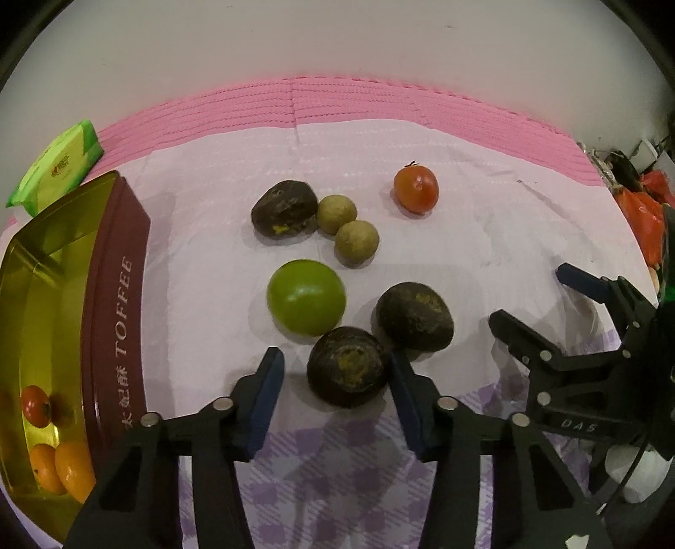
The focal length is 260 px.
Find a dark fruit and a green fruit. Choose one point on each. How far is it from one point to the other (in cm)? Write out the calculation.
Dark fruit: pixel (348, 366), depth ≈ 10.7 cm
Green fruit: pixel (306, 292), depth ≈ 10.8 cm
Difference in the image plane ≈ 3.6 cm
Depth difference = 10.8 − 10.7 = 0.1 cm
Straight-line distance = √(difference in the image plane² + depth difference²) = √(3.6² + 0.1²) = 3.6 cm
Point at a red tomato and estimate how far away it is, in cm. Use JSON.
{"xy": [416, 186], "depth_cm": 15.7}
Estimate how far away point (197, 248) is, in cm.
15.0
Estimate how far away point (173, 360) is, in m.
0.119
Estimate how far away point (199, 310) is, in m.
0.133
